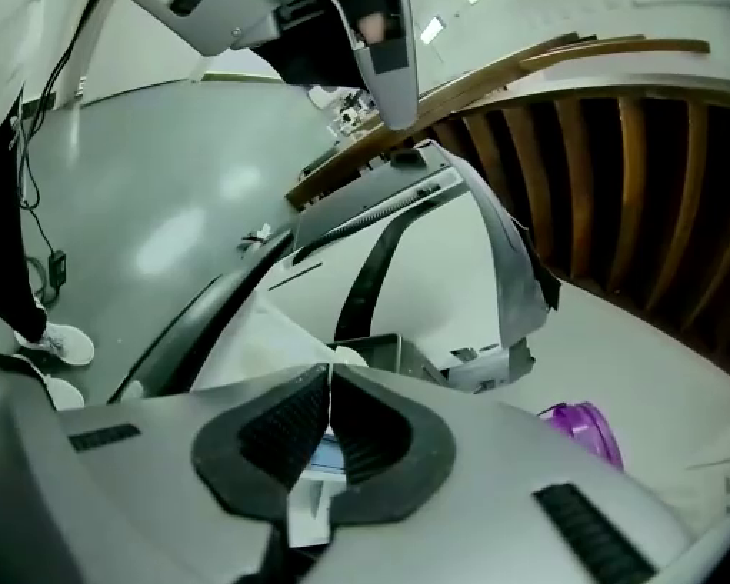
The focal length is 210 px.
<question>Estimate, in the real 3D scene, the distance from the point at <192, 93> to the point at <352, 170>. (in cm) Reply in plain English.</question>
<answer>Just about 132.8cm.</answer>
<question>quick q: the point at <312, 123> under 150cm from the cam?</question>
<answer>No.</answer>
<question>Give me the direct distance from the point at <162, 262> to the point at <312, 123>. (in cm) Reply in plain English.</question>
<answer>Estimated: 282.2cm.</answer>
<question>Judging from the image, how far is the point at <476, 130> from the point at <460, 216>? (in cm) Reply in plain English.</question>
<answer>Straight line: 105.3cm.</answer>
<question>How far does the point at <162, 262> lie from the point of view of this shot? (in cm) Reply in plain English.</question>
<answer>That's 63.2cm.</answer>
<question>Checking: how far is the point at <352, 170> from my camera right now? (in cm) Reply in plain English.</question>
<answer>Roughly 127.7cm from the viewpoint.</answer>
<question>Which is nearer to us in this shot, the point at <192, 93> or the point at <460, 216>? Reply in plain English.</question>
<answer>The point at <460, 216> sits closer.</answer>
